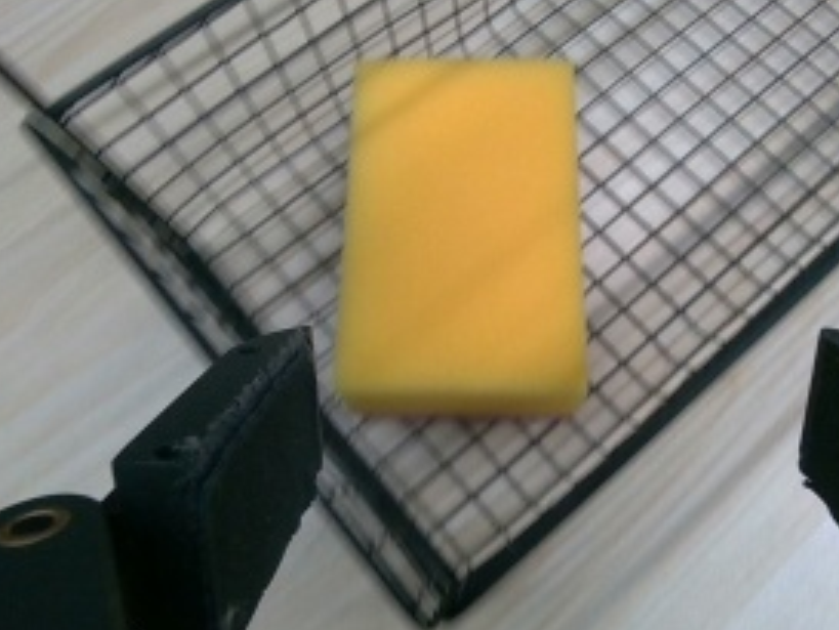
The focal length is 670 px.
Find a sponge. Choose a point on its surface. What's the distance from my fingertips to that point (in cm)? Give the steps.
Where the fingertips would meet: pixel (564, 361), depth ≈ 11.2 cm
Sponge: pixel (465, 232), depth ≈ 18.8 cm
Forward = object depth − fingertip depth = 18.8 − 11.2 = 7.6 cm
Right of the fingertips ≈ -2.1 cm
Down from the fingertips ≈ -3.2 cm
Distance = √(forward² + right² + down²) = √(7.6² + (-2.1)² + (-3.2)²) = 8.5 cm
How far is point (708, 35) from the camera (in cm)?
25.0
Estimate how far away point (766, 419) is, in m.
0.209
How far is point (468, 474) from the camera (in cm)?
20.3
